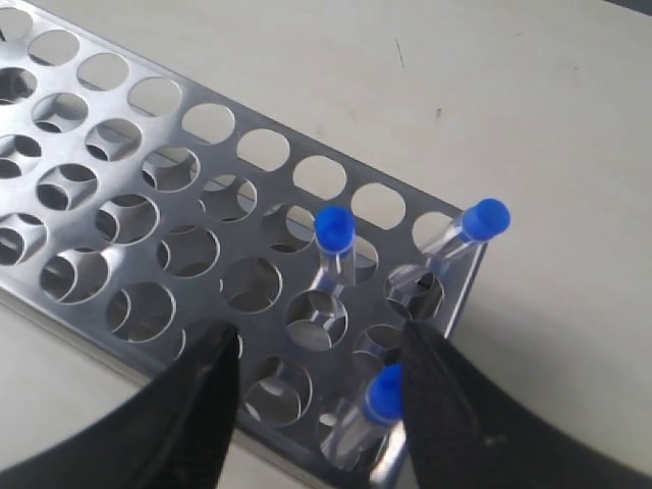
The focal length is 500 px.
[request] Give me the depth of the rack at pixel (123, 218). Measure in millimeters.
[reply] Approximately 192 mm
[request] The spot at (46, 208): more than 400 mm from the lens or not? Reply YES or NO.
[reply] NO
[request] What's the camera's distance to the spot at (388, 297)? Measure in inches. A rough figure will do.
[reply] Approximately 7 in
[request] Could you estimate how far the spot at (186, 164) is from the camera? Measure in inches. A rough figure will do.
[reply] Approximately 8 in
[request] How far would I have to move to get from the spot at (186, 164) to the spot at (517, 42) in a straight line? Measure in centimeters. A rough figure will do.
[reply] Approximately 29 cm
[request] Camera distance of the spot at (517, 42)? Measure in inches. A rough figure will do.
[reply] Approximately 15 in
